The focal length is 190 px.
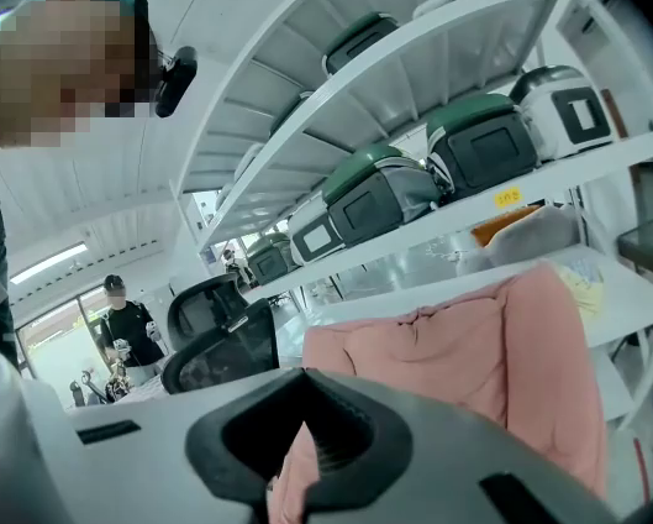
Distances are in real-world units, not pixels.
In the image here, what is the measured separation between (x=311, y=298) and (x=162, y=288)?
3.004m

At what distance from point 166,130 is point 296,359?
2380mm

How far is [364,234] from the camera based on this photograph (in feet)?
1.872

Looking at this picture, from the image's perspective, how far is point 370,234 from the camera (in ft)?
1.822

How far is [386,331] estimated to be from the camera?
412 millimetres

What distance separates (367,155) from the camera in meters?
0.470

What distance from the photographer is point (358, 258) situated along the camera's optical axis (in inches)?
19.56

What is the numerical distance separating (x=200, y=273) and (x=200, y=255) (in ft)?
11.316

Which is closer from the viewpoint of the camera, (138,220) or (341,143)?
(341,143)

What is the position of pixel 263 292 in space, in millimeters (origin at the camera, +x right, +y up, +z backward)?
(-277, -132, -783)

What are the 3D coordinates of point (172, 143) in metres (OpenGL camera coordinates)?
(-1.651, 1.357, -1.493)

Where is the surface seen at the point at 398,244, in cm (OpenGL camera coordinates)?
(17.0, 4.4, -43.4)

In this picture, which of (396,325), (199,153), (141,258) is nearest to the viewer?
(396,325)

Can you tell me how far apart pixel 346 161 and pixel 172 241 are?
13.656ft

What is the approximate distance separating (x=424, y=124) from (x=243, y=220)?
3.532 ft

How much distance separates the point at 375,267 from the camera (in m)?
3.199

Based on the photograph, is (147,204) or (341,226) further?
(147,204)

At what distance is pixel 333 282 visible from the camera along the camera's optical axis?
3.190 meters

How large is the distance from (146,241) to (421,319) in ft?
15.353

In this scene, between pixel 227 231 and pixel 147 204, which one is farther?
pixel 147 204

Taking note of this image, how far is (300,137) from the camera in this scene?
1.820 ft

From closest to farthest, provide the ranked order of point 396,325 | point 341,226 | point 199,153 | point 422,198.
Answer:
point 396,325
point 422,198
point 341,226
point 199,153

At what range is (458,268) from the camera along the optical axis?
106.8cm
